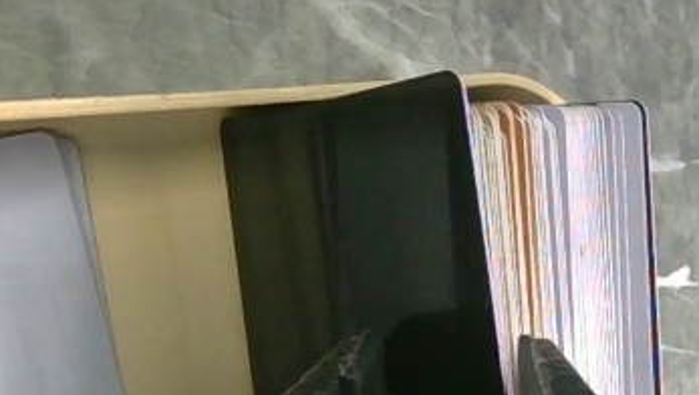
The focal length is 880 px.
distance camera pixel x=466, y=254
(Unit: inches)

5.4 inches.

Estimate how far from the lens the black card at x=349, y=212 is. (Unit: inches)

Depth: 6.2 inches.

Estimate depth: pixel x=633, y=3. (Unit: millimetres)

I'd say 274 millimetres.

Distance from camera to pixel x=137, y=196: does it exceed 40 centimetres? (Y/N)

N

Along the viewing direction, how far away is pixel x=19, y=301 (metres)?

The depth is 0.163 metres.

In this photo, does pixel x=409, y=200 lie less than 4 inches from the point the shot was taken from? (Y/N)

N

